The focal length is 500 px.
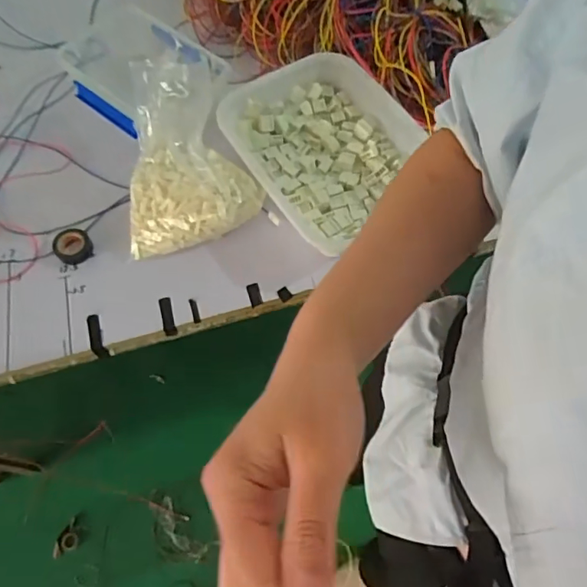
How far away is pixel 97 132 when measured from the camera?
790 mm

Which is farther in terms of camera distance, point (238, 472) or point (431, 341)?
point (431, 341)

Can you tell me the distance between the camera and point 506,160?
298 millimetres

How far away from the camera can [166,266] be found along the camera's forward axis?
0.701 meters

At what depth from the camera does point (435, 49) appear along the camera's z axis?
80.8cm

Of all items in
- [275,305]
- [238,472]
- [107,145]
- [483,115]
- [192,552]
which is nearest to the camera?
[238,472]

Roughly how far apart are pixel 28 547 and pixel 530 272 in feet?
4.532

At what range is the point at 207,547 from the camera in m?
1.227

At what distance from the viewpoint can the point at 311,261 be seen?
714 millimetres

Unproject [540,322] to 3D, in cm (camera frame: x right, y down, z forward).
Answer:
(10.4, 1.2, 20.9)

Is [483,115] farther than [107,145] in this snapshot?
No

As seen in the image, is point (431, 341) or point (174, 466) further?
point (174, 466)

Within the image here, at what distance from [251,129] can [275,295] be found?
26.6 centimetres

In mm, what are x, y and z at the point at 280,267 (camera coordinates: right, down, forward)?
(-18, -37, 714)

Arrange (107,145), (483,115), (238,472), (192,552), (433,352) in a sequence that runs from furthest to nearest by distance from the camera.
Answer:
(192,552), (107,145), (433,352), (483,115), (238,472)

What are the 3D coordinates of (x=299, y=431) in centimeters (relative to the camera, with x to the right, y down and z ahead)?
(0.2, 5.9, 21.1)

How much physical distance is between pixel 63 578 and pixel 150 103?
1113mm

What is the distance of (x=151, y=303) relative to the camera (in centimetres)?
68.5

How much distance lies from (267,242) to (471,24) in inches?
20.29

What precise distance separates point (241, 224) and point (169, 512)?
2.863ft

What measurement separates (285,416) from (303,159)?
0.599 m

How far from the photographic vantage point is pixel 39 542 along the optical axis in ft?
3.948

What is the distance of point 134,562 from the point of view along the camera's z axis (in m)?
1.198
